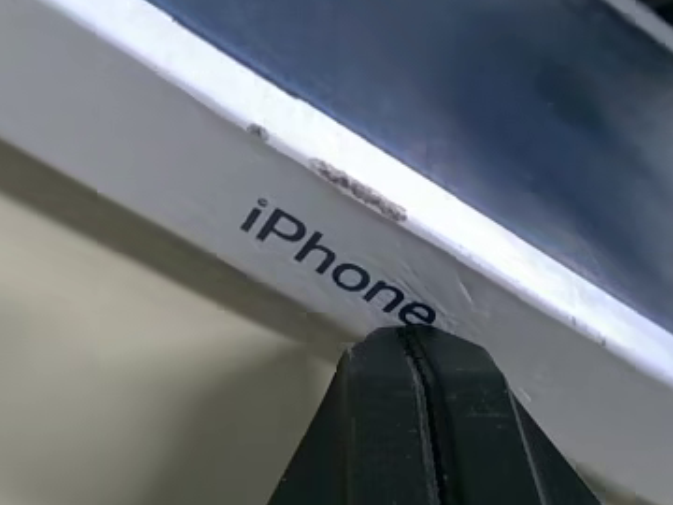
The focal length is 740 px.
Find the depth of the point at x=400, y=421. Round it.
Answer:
About 7cm.
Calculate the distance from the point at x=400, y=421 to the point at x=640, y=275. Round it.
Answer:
About 5cm.
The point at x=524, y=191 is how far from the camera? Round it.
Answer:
About 10cm.
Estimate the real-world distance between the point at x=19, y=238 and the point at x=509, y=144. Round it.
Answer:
About 7cm.
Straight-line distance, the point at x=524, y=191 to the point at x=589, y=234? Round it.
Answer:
About 1cm.
